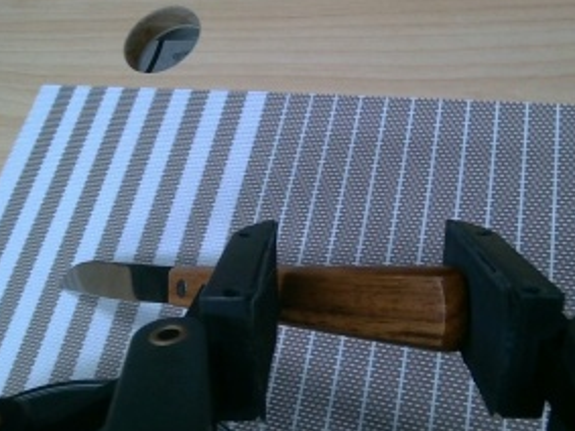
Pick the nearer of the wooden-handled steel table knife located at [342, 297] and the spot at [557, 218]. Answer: the wooden-handled steel table knife located at [342, 297]
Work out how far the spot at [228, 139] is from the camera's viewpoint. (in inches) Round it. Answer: 9 inches
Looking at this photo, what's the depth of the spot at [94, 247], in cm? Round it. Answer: 23 centimetres
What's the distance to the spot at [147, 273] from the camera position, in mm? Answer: 186 millimetres
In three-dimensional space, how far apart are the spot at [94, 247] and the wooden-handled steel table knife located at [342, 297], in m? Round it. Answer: 0.17 metres
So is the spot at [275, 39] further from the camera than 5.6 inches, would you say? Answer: yes
